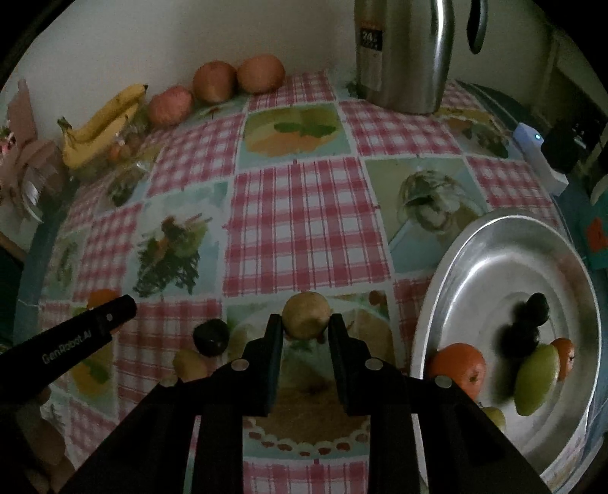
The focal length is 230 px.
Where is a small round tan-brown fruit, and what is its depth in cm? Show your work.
Position in the image: (307, 312)
Endpoints: (282, 320), (331, 311)
Size in the image = sqrt((331 - 282)**2 + (320 - 311)**2) = 50 px
Actual size ~ 2.4 cm
Depth = focal length * actual size / size in the image = 230 * 2.4 / 50 = 11.0 cm
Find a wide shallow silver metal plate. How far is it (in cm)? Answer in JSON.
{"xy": [465, 282], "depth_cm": 14.3}
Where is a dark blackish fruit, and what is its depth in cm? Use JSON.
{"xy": [212, 335], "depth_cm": 14.1}
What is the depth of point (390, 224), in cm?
17.5
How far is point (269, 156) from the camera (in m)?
0.22
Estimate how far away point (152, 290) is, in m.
0.18
